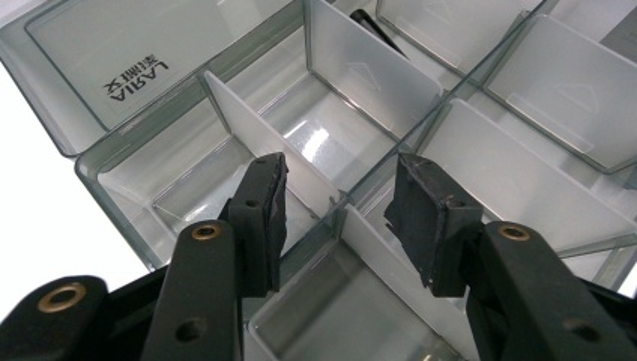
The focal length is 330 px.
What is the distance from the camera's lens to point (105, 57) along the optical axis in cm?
16.5

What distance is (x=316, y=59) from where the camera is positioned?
0.146 m

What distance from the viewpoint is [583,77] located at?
0.115 metres

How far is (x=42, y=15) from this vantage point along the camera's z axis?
176mm

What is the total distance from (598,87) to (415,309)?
0.330 ft

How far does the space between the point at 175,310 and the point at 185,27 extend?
16.7 cm

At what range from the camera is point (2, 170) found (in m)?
0.142

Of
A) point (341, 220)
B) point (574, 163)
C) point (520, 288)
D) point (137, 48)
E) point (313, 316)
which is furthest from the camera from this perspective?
point (137, 48)

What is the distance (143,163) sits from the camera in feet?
0.461

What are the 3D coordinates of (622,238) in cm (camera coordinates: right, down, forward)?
(8.3, 1.6, 8.9)

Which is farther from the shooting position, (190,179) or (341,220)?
(190,179)

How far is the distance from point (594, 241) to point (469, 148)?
4.5cm

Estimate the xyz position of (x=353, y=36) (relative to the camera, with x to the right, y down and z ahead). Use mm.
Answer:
(13, -51, 116)

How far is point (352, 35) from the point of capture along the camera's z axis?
0.381 ft

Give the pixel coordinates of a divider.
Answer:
(263, 142)

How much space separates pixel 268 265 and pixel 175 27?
6.10 inches

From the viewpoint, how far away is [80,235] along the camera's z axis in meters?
0.131

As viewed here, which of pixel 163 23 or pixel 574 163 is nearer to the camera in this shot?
pixel 574 163
